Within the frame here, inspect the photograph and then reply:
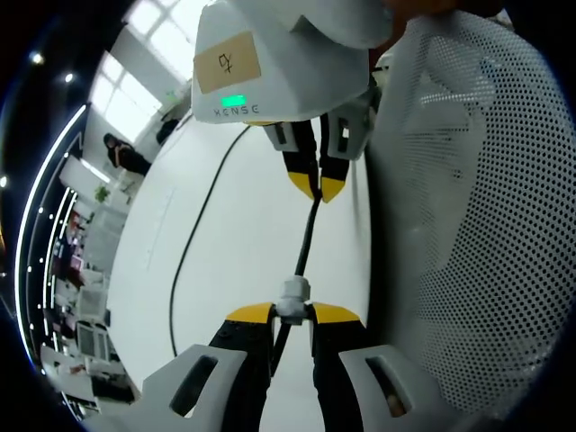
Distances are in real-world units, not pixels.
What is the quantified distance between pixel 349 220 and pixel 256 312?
17.9 cm

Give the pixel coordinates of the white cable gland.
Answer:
[292,300]

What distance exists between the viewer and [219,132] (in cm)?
56.5

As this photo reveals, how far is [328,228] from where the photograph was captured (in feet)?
0.812

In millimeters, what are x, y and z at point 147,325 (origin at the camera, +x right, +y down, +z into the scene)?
(-384, 287, 340)

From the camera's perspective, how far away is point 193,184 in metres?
0.479

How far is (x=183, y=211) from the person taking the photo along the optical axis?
1.462ft

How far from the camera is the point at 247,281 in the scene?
267 millimetres

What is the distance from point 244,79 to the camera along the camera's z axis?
46 millimetres

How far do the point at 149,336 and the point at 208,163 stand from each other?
51.0cm

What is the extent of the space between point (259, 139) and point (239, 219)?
0.209 meters

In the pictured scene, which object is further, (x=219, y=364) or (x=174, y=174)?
(x=174, y=174)

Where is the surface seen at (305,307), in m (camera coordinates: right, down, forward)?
(0.009, 0.053, 0.105)

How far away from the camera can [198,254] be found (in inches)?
13.53

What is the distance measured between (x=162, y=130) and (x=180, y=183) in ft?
3.525

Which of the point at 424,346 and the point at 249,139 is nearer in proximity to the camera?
the point at 424,346

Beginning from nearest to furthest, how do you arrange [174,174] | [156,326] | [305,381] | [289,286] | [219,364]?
1. [219,364]
2. [289,286]
3. [305,381]
4. [156,326]
5. [174,174]

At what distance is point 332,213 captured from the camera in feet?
0.831
